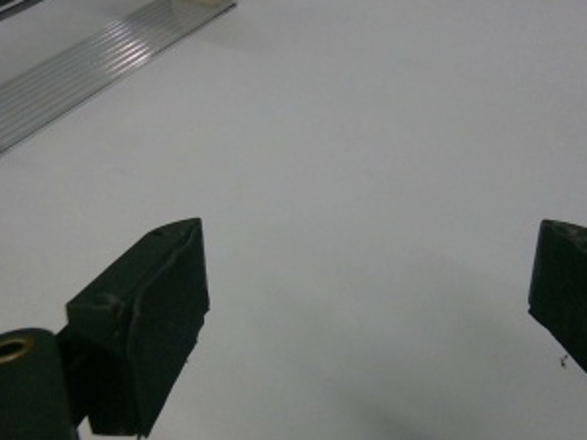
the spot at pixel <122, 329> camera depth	0.064 m.
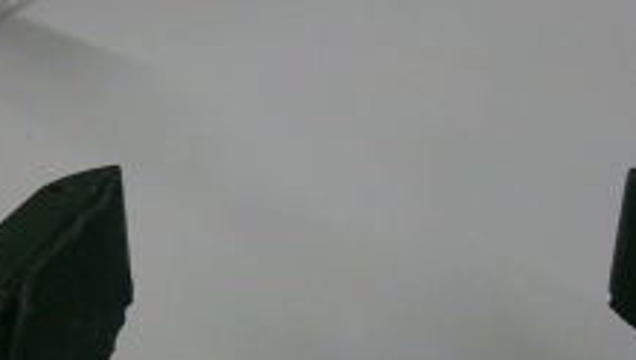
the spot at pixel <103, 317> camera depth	0.084 m.
